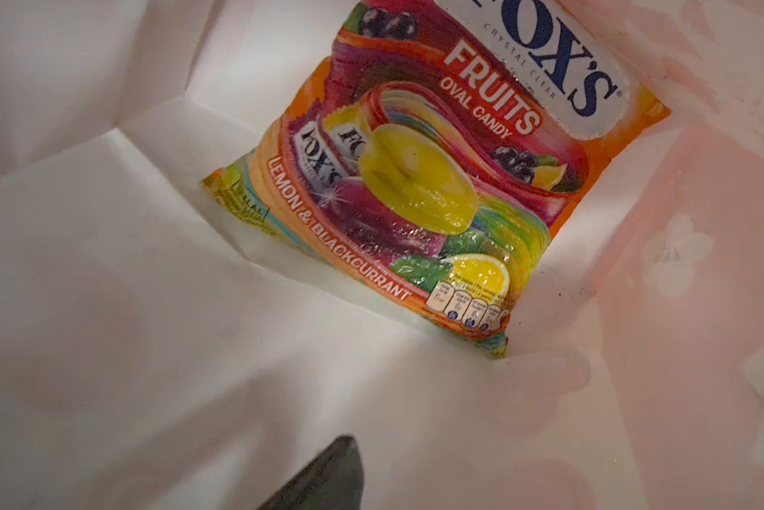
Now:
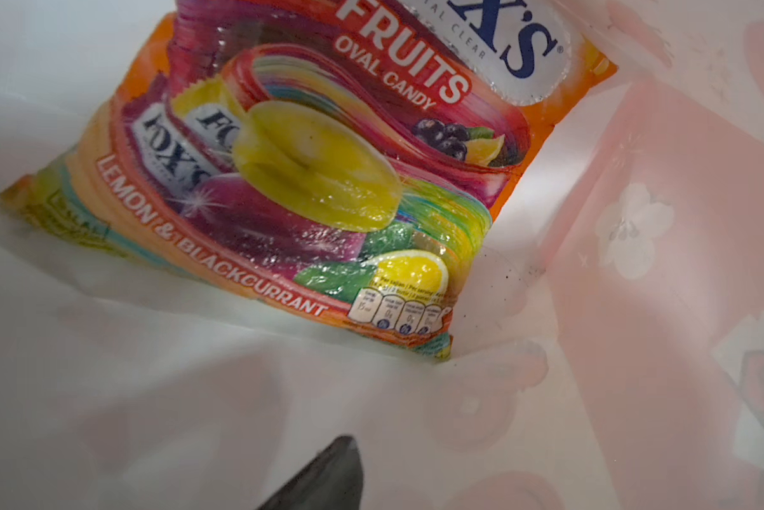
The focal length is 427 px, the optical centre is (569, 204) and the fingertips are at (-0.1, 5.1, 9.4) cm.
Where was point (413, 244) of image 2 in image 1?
[482, 249]
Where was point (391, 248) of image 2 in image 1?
[465, 251]
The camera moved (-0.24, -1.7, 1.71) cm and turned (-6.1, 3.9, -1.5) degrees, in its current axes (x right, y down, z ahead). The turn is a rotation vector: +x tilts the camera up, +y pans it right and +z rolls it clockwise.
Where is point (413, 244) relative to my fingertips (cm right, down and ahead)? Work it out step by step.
Same point in image 1: (482, 249)
Lens distortion: small
Corrected for the turn = (482, 249) rotated by (6.1, -3.9, 1.5) degrees = (451, 201)
Disparity in y = 201 − 244 = -43 px
Pixels from centre = 201 − 204 = -3 px
Depth = (focal length × move down − pixels from centre × move ahead) ÷ disparity = (427 × (-1.7) − (-3) × 1.71) ÷ (-43) = (-725.9 − (-5.13)) ÷ (-43) = -720.77 ÷ (-43) = 16.8 cm
Right of the camera = (x − centre x) × depth ÷ focal length = (413 − 569) × 16.8 ÷ 427 = -6.1 cm
Down from the camera = (y − centre y) × depth ÷ focal length = (244 − 204) × 16.8 ÷ 427 = 1.6 cm
From the fingertips = (right, down, depth) − fingertips = (-6.1, 1.6, 16.8) − (-0.1, 5.1, 9.4) = (-6.0, -3.5, 7.4) cm
Is that point where the fingertips would close? no
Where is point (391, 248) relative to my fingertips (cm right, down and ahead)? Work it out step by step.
Same point in image 1: (465, 251)
Lens distortion: small
Corrected for the turn = (465, 251) rotated by (6.1, -3.9, 1.5) degrees = (434, 203)
Disparity in y = 203 − 248 = -45 px
Pixels from centre = 203 − 204 = -1 px
Depth = (focal length × move down − pixels from centre × move ahead) ÷ disparity = (427 × (-1.7) − (-1) × 1.71) ÷ (-45) = (-725.9 − (-1.71)) ÷ (-45) = -724.19 ÷ (-45) = 16.1 cm
Right of the camera ≈ -6.7 cm
Down from the camera ≈ 1.5 cm
From the fingertips = (right, down, depth) − fingertips = (-6.7, 1.5, 16.1) − (-0.1, 5.1, 9.4) = (-6.6, -3.6, 6.7) cm
Is that point where the fingertips would close? no
